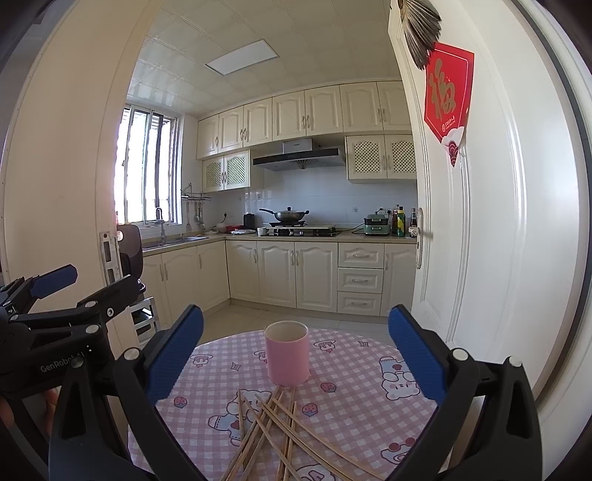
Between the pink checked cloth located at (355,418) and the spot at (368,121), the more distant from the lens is the spot at (368,121).
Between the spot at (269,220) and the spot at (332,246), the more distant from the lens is the spot at (269,220).
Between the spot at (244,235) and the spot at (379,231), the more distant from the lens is the spot at (244,235).
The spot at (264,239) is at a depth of 2.20 meters.
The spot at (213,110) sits 2.37 meters from the camera.
